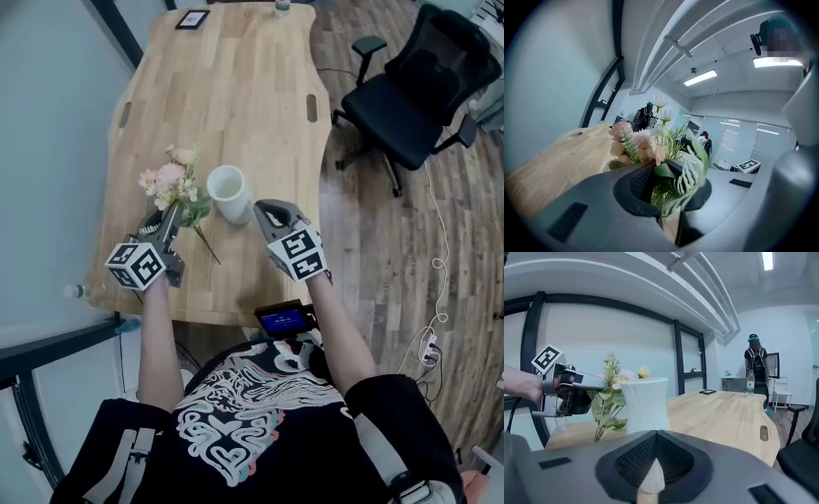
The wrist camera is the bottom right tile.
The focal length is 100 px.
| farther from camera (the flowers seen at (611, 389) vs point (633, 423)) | the flowers seen at (611, 389) |
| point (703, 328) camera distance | 1.730 metres |
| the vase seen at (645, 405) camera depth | 0.126 metres |
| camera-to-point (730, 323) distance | 1.852 metres |
